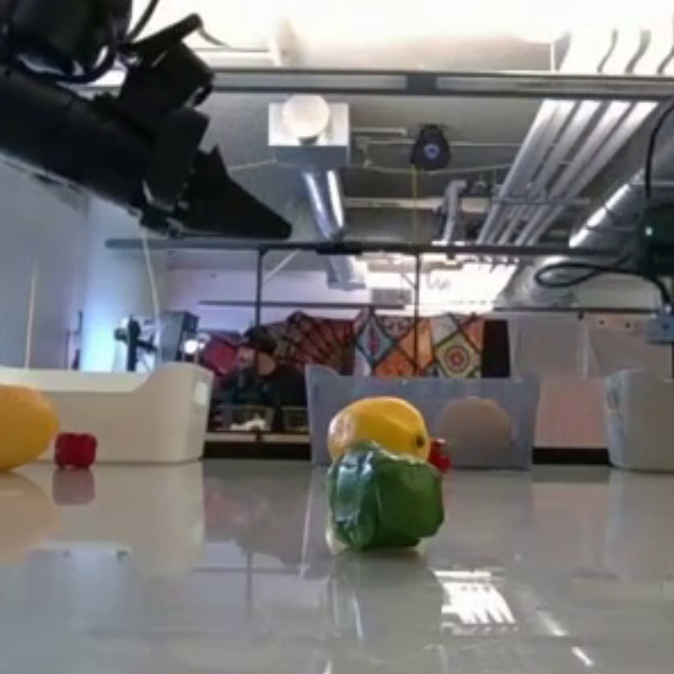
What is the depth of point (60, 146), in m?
0.456
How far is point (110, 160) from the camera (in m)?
0.463
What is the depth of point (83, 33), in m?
0.468
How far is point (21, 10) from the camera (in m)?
0.456
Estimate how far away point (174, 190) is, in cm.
41.3
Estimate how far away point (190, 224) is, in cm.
48.0
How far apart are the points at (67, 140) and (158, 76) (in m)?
0.070
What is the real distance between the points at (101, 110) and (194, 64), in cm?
6.6
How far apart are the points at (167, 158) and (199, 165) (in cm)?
6.2
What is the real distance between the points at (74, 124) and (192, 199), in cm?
8.2
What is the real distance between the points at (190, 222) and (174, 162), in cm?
7.1
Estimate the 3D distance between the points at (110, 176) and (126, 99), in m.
0.050
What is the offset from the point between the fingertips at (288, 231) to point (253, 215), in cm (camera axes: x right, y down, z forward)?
-2.1, -0.8, -1.9
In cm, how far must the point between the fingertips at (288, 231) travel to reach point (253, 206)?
3.2
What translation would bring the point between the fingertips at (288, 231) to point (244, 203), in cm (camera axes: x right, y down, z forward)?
-2.6, -1.4, -2.4
